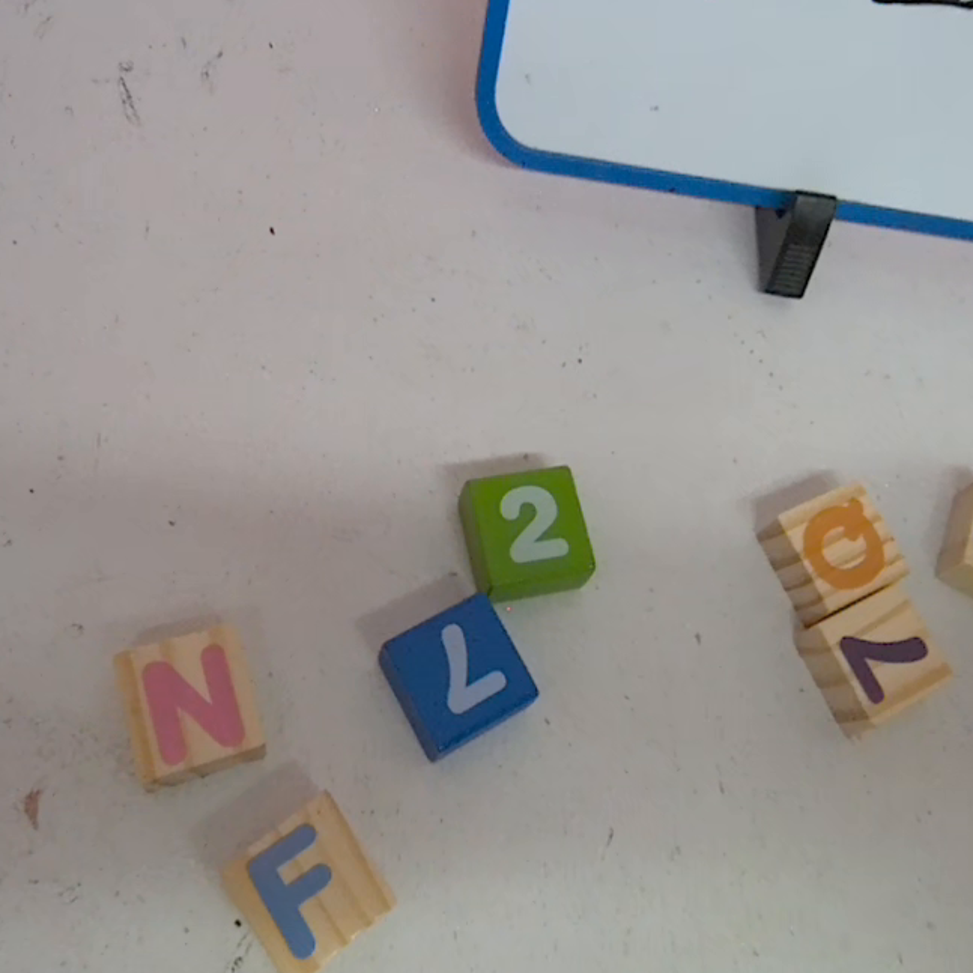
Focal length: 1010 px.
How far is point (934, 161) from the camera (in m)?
0.307
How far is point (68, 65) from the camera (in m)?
0.304
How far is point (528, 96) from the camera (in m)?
0.289
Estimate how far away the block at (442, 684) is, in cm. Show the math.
Actual size: about 3.1 cm
Edge pixels: (401, 706), (514, 646)
Size in pixels = sqrt((514 - 401)^2 + (706 - 646)^2) = 128 px
Distance from the camera = focal length * actual size / size in pixels = 1010 * 3.1 / 128 = 24.5 cm
